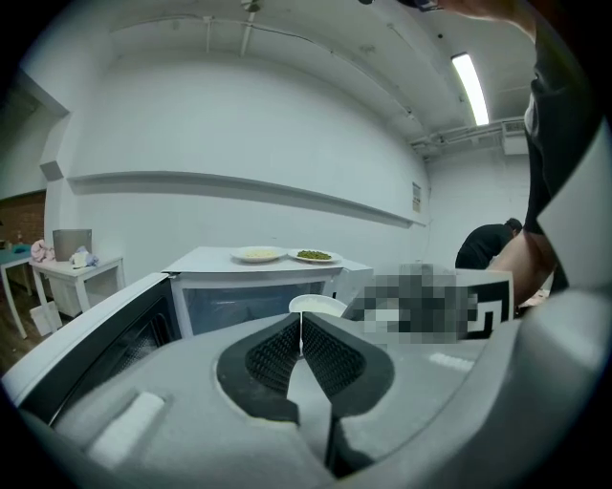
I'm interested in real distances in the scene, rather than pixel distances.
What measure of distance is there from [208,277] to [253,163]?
1.210 metres

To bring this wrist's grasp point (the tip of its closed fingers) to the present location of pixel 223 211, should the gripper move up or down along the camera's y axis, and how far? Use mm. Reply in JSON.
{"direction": "up", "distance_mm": 340}

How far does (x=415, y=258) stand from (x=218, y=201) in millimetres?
3588

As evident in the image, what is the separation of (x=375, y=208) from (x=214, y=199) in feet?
6.258

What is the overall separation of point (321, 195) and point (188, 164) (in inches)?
50.18

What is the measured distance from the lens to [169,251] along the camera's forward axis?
3.326 feet

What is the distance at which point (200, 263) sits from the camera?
0.812ft

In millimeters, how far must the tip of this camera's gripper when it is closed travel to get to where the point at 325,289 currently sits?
223

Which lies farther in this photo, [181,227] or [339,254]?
[339,254]

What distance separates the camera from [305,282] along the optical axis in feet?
0.966

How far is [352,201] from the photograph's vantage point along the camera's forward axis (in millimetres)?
1645

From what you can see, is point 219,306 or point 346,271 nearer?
point 346,271

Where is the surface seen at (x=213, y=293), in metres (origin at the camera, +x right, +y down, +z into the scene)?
(-0.315, 0.176, 0.441)

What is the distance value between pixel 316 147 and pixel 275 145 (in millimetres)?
435

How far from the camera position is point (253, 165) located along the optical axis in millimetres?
1127

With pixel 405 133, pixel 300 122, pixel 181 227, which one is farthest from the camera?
pixel 405 133

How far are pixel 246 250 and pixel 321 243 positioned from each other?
137.8cm

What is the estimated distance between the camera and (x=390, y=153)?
6.318 feet

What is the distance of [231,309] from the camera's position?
1.418ft

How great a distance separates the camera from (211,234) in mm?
1173

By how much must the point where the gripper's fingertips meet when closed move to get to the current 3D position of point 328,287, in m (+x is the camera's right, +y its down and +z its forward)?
(0.047, 0.050, 0.214)

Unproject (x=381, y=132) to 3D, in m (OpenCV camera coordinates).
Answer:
(1.211, -1.762, 1.803)

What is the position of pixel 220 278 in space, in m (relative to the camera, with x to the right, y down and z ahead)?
(-0.141, 0.060, 0.221)

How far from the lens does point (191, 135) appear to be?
856mm

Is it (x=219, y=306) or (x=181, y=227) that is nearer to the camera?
(x=219, y=306)

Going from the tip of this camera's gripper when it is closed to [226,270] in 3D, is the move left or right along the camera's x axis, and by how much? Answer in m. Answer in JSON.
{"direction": "left", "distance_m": 0.141}

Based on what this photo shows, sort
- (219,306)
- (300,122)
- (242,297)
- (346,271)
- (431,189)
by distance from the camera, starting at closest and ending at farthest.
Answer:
(346,271), (219,306), (242,297), (300,122), (431,189)
